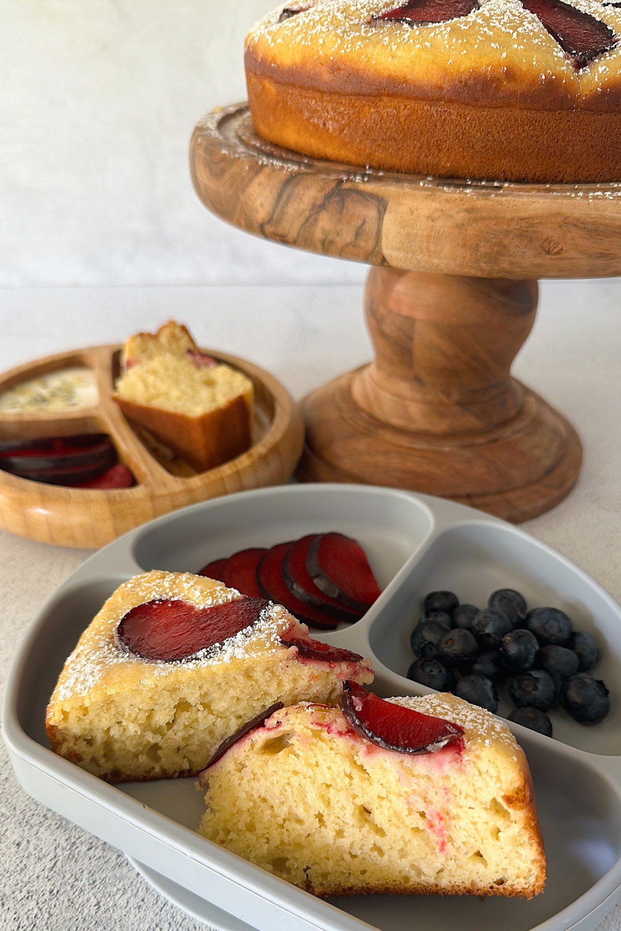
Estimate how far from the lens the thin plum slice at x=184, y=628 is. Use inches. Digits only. 14.1
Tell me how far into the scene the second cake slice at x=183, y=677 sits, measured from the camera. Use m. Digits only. 0.339
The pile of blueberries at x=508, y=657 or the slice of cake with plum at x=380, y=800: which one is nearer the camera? slice of cake with plum
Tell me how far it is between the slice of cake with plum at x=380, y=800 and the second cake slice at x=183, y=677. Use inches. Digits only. 2.6
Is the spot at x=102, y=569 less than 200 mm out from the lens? no
